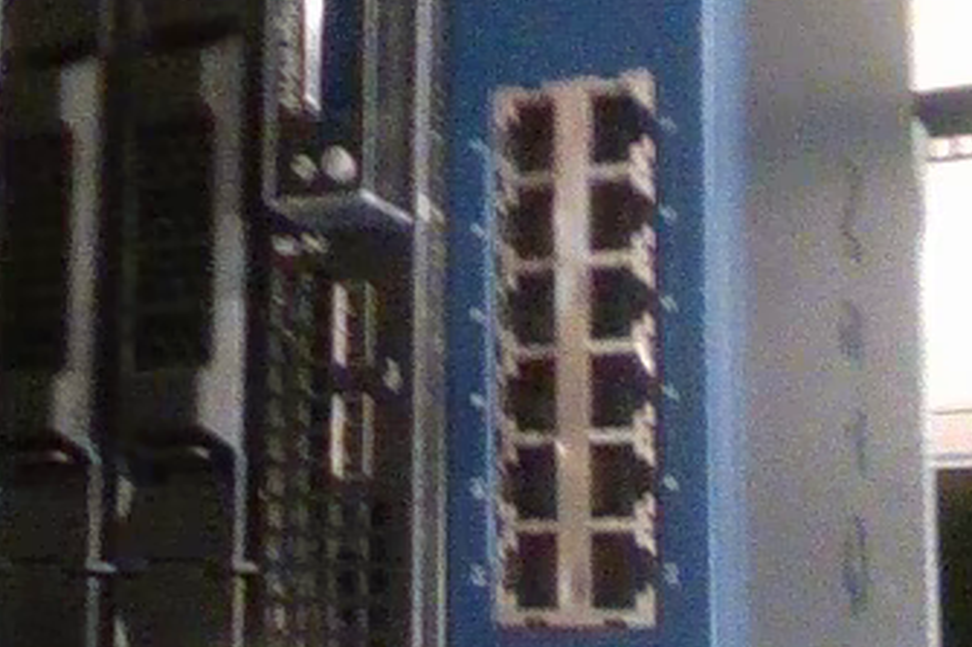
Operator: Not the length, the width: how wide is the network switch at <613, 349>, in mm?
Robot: 26 mm.
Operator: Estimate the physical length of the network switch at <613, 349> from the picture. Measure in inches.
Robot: 3.5 in.
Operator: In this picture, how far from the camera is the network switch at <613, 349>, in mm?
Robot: 276 mm.
